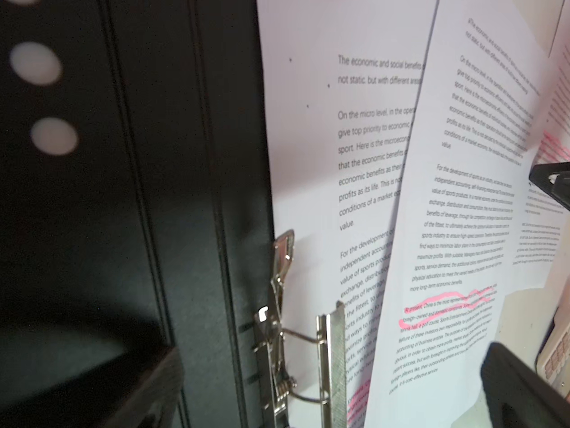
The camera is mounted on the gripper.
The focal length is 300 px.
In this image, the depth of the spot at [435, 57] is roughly 142 millimetres.
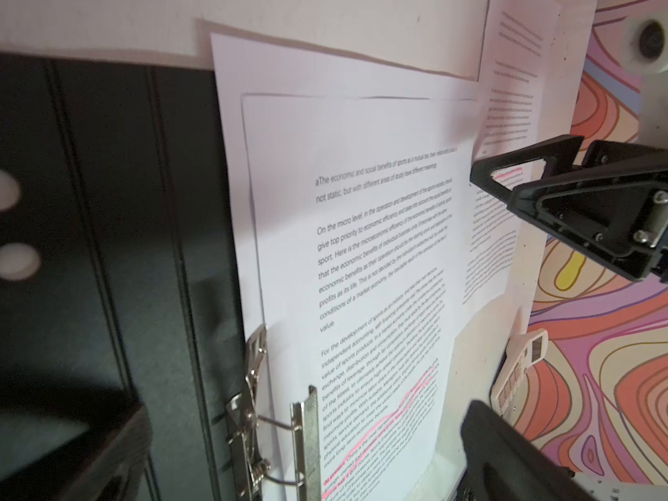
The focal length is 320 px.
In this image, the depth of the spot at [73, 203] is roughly 67 millimetres.
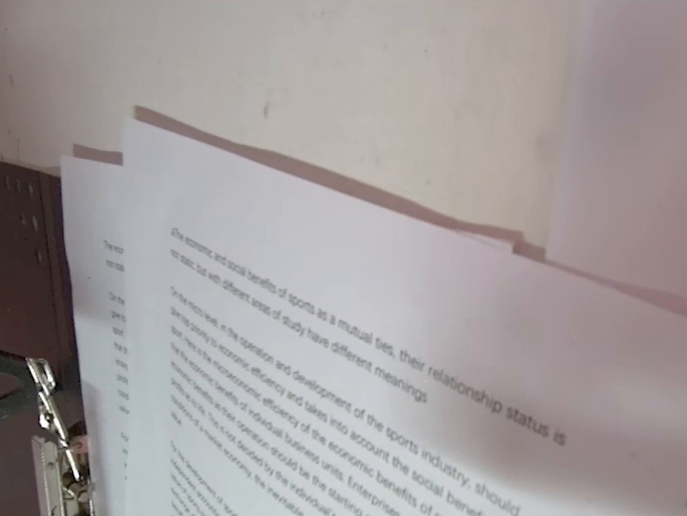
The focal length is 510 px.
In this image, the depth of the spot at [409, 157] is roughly 112 millimetres.
